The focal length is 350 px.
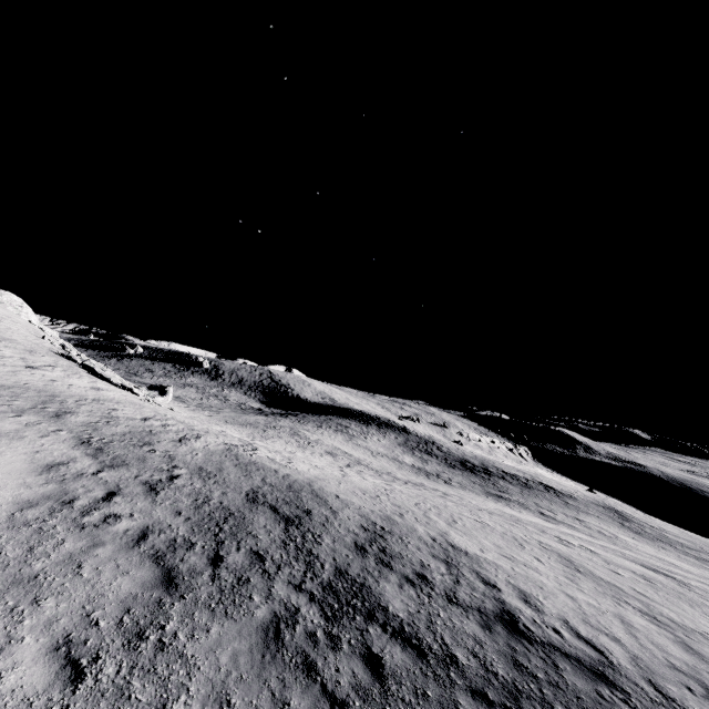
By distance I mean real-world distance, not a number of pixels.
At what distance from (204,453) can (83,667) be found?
1019 centimetres

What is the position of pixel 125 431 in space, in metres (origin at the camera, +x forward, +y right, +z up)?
(14.88, -9.60, -3.23)

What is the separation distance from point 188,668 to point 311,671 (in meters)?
2.02

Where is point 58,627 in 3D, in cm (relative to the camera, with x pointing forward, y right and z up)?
(571, -478, -440)

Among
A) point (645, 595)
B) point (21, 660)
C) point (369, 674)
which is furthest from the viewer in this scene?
point (645, 595)

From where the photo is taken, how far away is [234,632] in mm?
6520

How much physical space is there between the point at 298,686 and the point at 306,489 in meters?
8.36

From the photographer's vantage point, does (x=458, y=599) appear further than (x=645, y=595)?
No

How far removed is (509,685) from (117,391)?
911 inches

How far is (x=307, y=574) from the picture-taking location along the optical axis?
8.66 m

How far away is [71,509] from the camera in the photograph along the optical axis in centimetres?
872

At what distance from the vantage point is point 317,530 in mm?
10953

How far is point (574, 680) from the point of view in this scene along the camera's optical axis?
7203mm

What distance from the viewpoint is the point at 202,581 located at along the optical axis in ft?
24.9

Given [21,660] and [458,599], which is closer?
[21,660]

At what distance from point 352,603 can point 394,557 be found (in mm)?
2685

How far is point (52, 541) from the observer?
750cm

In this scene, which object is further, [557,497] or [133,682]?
[557,497]

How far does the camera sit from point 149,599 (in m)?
6.76

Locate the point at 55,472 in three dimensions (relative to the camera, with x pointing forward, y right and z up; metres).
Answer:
(10.08, -8.49, -3.35)

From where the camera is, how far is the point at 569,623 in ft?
30.3

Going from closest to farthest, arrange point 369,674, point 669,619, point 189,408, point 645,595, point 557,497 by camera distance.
point 369,674, point 669,619, point 645,595, point 189,408, point 557,497

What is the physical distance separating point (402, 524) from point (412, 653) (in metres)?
5.98
